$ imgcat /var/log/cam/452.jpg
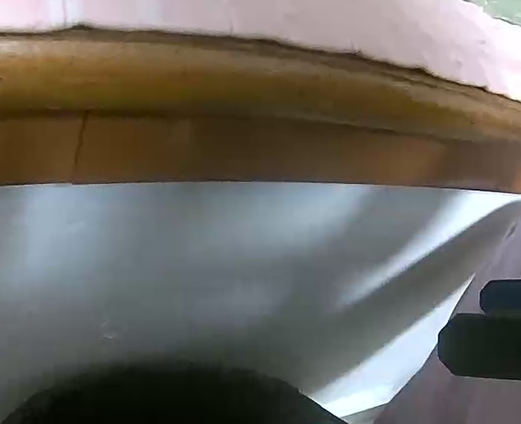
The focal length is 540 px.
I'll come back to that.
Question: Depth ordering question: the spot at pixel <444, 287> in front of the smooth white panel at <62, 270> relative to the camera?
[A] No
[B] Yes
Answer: [A] No

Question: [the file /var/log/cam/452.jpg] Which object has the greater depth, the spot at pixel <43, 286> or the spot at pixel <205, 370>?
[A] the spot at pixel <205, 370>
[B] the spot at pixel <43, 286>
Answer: [A] the spot at pixel <205, 370>

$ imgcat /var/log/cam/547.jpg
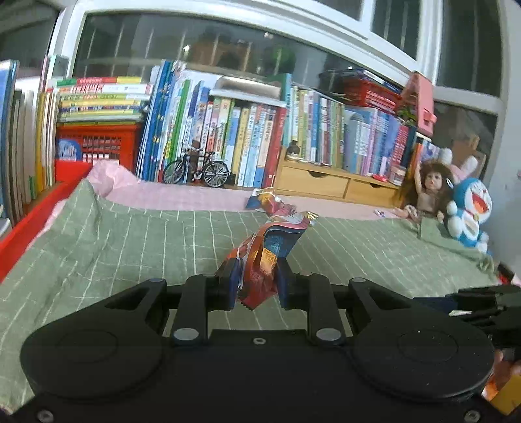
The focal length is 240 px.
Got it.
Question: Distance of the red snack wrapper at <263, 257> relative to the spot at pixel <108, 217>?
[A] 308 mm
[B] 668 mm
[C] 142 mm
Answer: [A] 308 mm

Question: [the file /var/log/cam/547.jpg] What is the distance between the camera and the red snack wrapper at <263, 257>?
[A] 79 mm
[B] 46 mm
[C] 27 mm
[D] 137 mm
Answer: [D] 137 mm

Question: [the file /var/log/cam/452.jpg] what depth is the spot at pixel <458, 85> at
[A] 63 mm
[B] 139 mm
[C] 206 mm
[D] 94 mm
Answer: [C] 206 mm

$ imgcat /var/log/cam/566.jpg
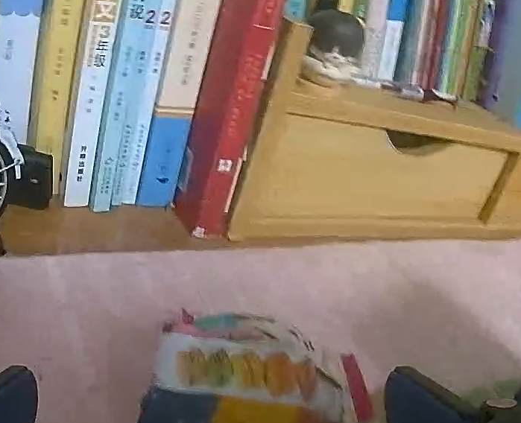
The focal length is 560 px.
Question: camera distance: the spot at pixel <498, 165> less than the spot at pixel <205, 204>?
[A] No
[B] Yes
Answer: [A] No

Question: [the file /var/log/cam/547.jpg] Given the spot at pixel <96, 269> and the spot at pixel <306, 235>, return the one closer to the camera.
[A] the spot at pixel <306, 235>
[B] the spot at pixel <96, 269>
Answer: [B] the spot at pixel <96, 269>

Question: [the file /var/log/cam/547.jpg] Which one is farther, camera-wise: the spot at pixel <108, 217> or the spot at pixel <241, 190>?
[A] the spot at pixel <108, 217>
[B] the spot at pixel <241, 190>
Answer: [B] the spot at pixel <241, 190>

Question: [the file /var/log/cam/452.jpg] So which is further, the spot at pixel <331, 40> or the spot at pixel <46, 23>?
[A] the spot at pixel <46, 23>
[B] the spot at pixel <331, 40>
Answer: [B] the spot at pixel <331, 40>

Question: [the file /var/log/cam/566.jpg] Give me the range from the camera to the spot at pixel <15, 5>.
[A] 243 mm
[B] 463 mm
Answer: [A] 243 mm

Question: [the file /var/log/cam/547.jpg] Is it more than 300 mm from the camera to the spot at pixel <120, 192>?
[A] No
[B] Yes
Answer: [B] Yes

